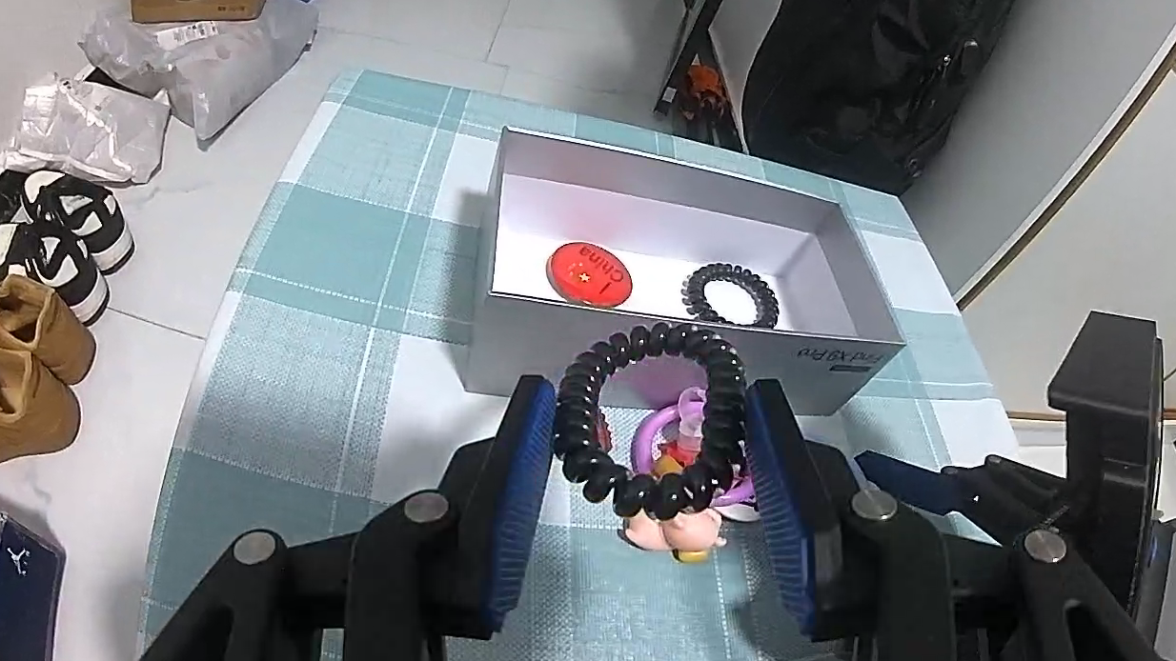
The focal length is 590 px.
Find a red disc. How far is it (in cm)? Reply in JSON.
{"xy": [586, 271], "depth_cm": 28.2}
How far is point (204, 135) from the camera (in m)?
0.714
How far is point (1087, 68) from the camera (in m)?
0.406
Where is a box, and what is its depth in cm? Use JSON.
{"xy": [665, 216], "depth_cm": 29.5}
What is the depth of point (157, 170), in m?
0.671
